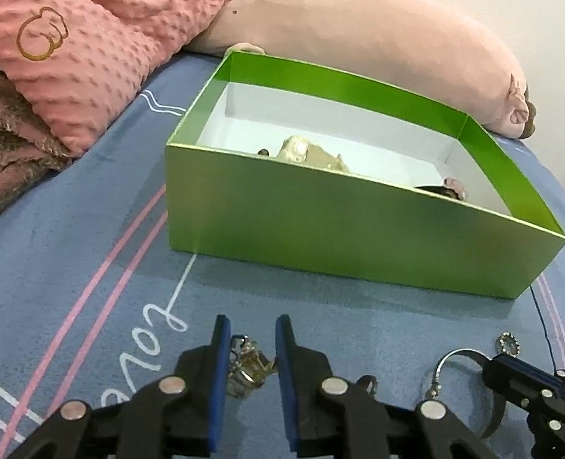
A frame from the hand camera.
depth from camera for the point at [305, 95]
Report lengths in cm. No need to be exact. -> Estimated at 31 cm.
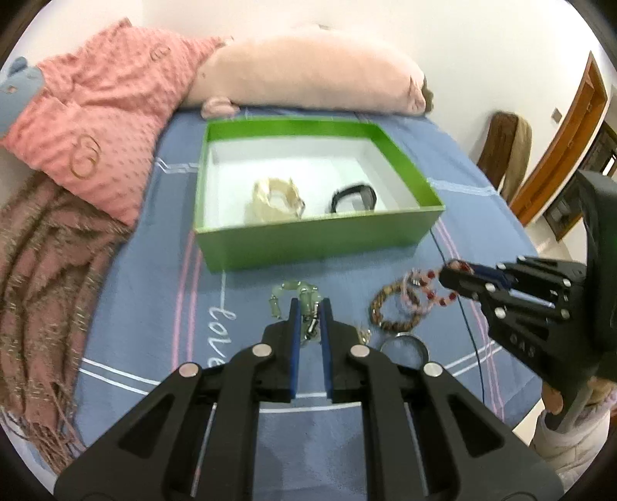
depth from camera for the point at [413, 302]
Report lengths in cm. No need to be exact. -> Estimated at 25 cm.
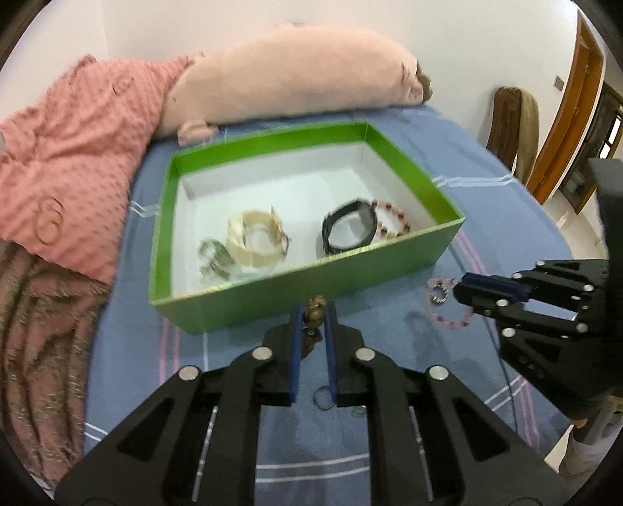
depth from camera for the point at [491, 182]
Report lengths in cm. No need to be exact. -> Estimated at 36 cm.
